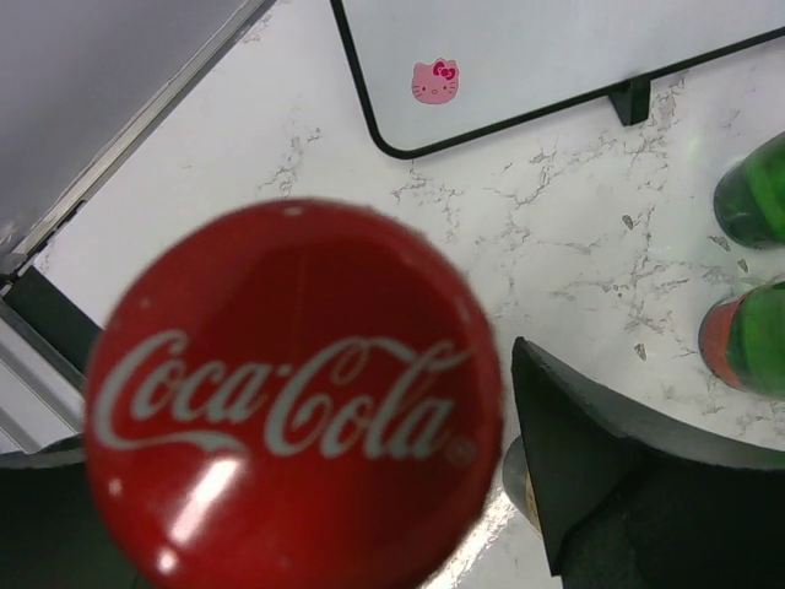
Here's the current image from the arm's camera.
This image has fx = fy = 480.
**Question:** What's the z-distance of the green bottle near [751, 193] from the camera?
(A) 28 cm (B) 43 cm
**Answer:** A

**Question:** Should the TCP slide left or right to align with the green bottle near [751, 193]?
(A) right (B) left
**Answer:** A

